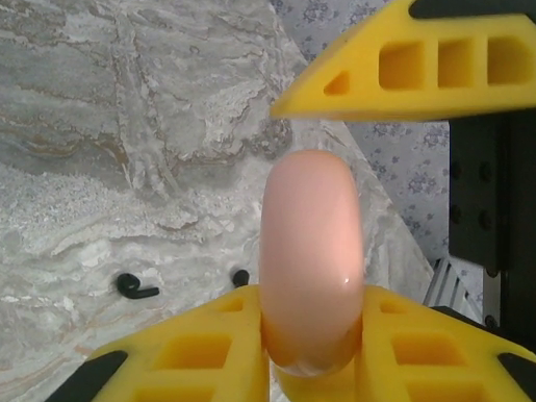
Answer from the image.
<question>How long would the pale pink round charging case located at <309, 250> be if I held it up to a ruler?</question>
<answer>around 0.043 m</answer>
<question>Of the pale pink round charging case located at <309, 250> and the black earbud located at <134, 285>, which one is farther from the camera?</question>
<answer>the black earbud</answer>
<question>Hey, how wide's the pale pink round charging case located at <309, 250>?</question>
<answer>around 0.019 m</answer>
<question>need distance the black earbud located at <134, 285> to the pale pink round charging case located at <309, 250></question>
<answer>around 0.257 m</answer>
